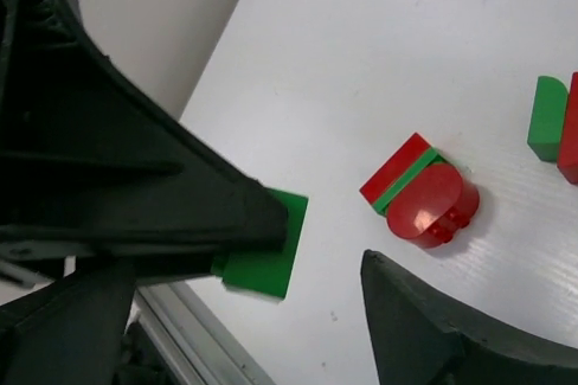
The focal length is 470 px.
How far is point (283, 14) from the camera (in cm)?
57.9
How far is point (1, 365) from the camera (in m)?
0.075
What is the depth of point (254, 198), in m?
0.135
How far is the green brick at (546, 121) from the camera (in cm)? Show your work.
True size ≈ 5.2 cm
Edges: (540, 158), (554, 78)
Apparent size = √((554 - 540)² + (158 - 78)²) = 81 px
Depth = focal length · true size / apparent size = 470 · 5.2 / 81 = 30.2 cm
